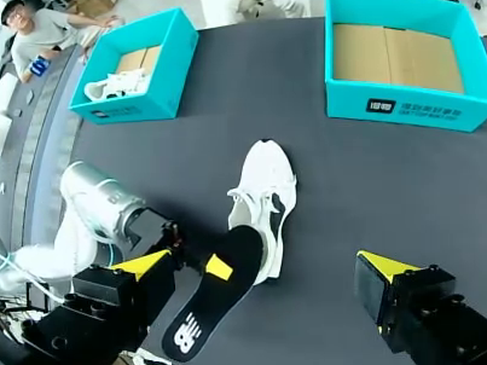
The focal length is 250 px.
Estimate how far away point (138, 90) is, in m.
0.625
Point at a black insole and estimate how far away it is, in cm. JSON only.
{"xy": [239, 251], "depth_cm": 39.8}
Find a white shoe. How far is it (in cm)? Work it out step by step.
Pixel: (264, 197)
Opposite edges: (262, 140), (262, 282)
Apparent span = 282 − 140 = 142 px
Physical span ≈ 27.9 cm
Depth = focal length × physical span / apparent span = 250 × 27.9 / 142 = 49.1 cm
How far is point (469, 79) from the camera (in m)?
0.445
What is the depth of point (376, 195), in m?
0.483
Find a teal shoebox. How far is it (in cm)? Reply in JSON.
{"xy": [406, 59], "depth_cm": 53.5}
